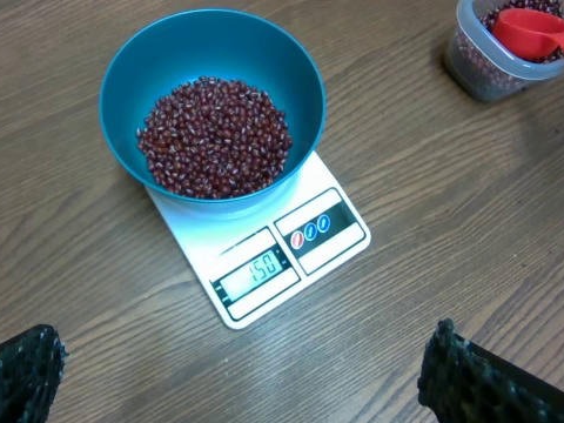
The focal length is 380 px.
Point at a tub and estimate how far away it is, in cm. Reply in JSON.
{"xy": [472, 68], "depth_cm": 38.5}
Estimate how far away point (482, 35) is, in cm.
35.2
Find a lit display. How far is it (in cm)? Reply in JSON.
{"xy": [269, 267], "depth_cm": 32.9}
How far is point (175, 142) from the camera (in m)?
0.322
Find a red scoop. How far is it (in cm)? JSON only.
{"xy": [531, 32], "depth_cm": 36.3}
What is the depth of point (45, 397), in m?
0.089
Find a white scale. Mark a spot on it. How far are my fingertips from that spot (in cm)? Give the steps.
Where the fingertips would meet: pixel (245, 347), depth ≈ 9.5 cm
White scale: pixel (225, 217), depth ≈ 32.8 cm
Forward = object depth − fingertip depth = 32.8 − 9.5 = 23.3 cm
Right of the fingertips ≈ -2.0 cm
Down from the fingertips ≈ -2.9 cm
Distance = √(forward² + right² + down²) = √(23.3² + (-2.0)² + (-2.9)²) = 23.6 cm
